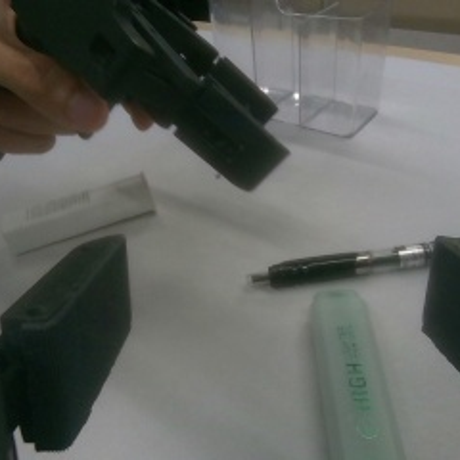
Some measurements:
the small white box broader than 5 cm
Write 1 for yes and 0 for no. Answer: 0
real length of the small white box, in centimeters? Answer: About 8.7 cm
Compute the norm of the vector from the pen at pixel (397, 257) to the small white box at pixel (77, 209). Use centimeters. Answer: About 18.2 cm
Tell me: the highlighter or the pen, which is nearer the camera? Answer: The highlighter
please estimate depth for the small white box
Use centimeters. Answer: About 24.6 cm
